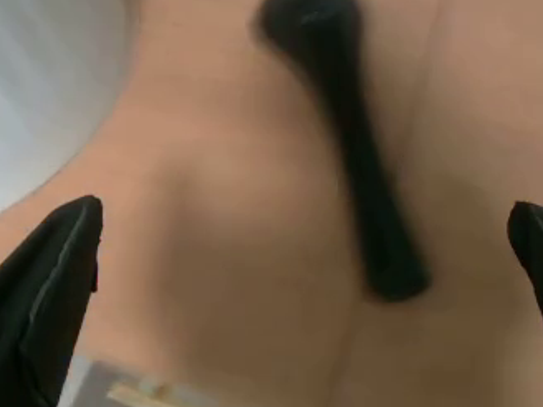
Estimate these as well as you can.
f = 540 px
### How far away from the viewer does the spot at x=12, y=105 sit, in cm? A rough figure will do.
19 centimeters

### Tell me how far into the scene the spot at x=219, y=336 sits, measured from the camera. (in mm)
209 millimeters

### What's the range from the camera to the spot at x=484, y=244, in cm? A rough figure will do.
22 centimeters

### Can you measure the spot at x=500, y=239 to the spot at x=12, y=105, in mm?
192 millimeters

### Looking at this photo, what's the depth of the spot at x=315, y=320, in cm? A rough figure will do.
21 centimeters

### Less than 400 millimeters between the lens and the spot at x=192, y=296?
yes

